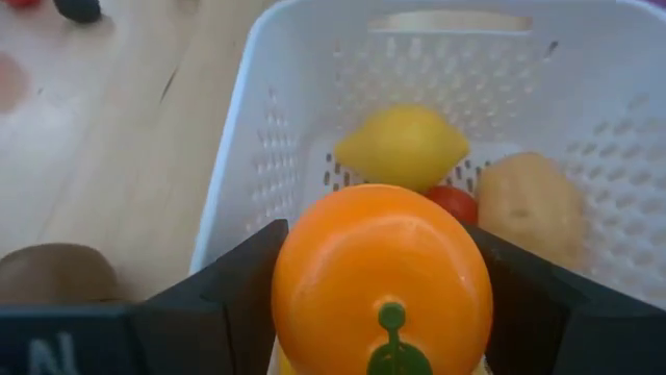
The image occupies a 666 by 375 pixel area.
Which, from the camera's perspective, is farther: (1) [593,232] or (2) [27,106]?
(2) [27,106]

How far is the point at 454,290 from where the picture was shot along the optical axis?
0.230 feet

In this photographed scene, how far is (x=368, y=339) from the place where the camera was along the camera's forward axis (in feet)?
0.23

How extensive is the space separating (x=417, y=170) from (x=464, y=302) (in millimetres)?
91

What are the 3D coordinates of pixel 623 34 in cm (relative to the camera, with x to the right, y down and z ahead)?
(10.7, -5.5, 12.2)

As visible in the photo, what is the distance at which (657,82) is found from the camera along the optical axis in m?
0.12

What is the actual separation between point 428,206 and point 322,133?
119 mm

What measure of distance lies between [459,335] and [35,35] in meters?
0.34

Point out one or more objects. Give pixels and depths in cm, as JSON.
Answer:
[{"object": "white perforated plastic basket", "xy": [250, 124], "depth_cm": 11.9}, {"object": "round orange toy fruit", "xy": [382, 281], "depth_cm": 7.1}]

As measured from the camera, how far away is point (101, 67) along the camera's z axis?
23.6 centimetres

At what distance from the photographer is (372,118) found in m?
0.16

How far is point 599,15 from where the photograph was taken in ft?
0.40

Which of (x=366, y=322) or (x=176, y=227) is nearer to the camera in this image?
(x=366, y=322)

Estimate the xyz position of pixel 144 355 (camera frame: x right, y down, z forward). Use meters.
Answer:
(-0.023, 0.021, 0.040)

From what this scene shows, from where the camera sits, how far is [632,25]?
11.9 centimetres

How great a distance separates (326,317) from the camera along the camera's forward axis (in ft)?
0.23

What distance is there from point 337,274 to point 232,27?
0.765 feet

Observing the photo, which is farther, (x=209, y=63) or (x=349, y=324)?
(x=209, y=63)
